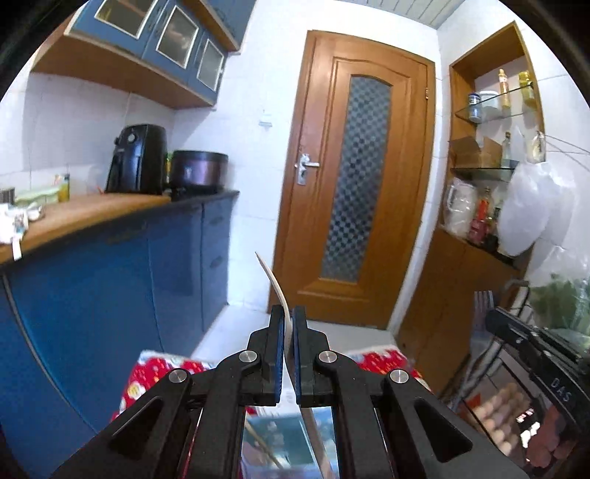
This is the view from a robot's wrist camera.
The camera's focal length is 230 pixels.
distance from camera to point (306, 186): 1236 mm
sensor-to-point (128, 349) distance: 517 mm
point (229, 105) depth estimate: 1138 mm
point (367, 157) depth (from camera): 1167 mm
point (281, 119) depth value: 1148 mm
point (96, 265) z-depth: 385 mm
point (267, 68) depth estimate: 1042 mm
